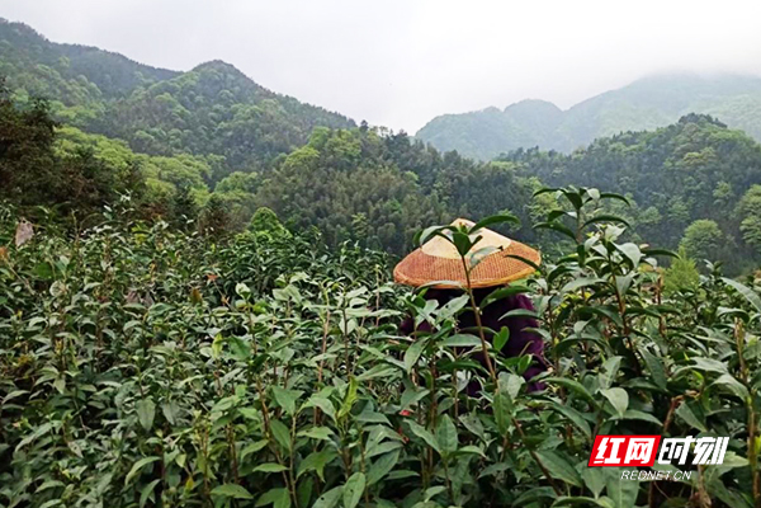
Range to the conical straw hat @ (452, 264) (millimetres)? approx. 2348 mm
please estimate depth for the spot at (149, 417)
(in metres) approx. 1.718 m
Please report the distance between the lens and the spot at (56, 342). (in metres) approx. 2.112 m
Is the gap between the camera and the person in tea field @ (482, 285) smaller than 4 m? yes
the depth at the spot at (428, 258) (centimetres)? approx. 241.6 cm
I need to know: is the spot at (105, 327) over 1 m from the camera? yes
